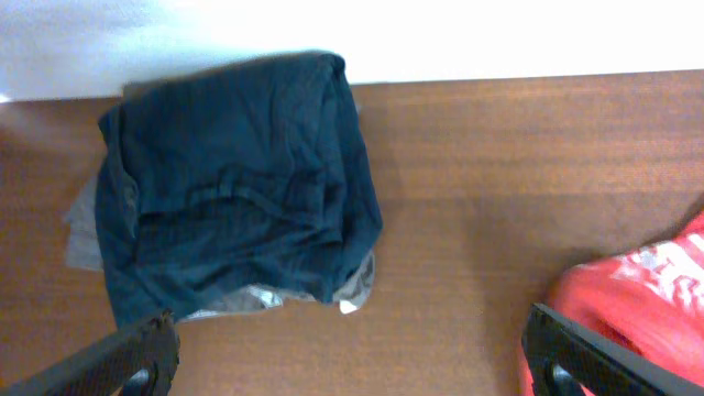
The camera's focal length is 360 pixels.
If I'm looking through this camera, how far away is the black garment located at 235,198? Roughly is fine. 14 in
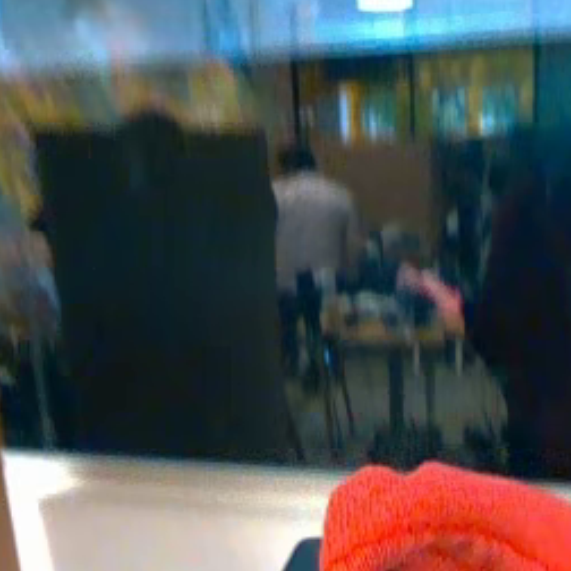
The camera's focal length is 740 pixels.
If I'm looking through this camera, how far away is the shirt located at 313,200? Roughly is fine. 31 in
